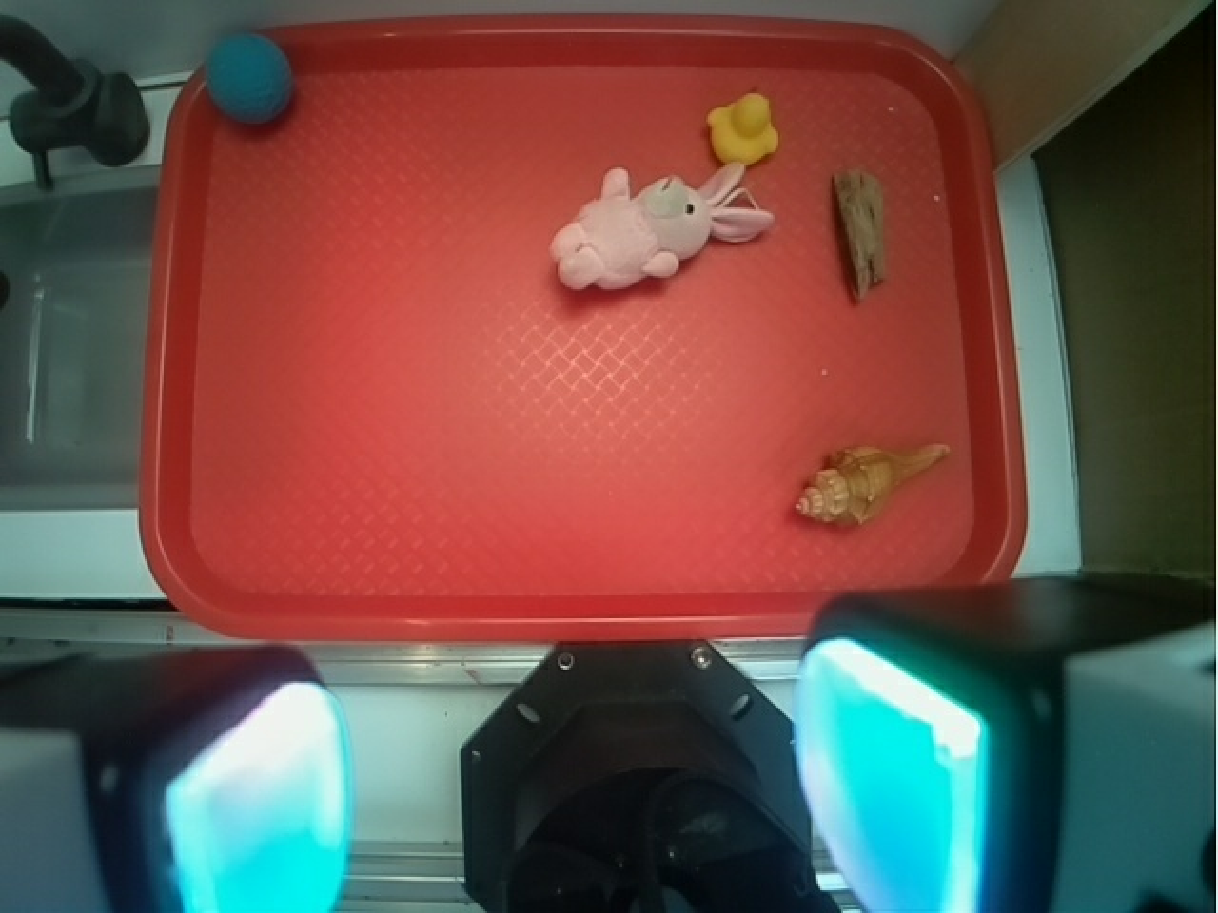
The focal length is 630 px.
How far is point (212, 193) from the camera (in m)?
0.299
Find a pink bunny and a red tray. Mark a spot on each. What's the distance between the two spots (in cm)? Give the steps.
Pink bunny: at (638, 229), depth ≈ 27.3 cm
Red tray: at (476, 440), depth ≈ 29.2 cm
Gap across the image ≈ 11.7 cm
Depth gap = 29.2 − 27.3 = 1.9 cm
Total distance = √(gap across the image² + depth gap²) = √(11.7² + 1.9²) = 11.9 cm
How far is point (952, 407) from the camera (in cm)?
29.4
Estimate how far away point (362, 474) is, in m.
0.290
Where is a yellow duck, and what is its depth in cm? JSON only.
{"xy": [745, 128], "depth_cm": 28.7}
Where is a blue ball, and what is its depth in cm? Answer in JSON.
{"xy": [250, 75], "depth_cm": 27.8}
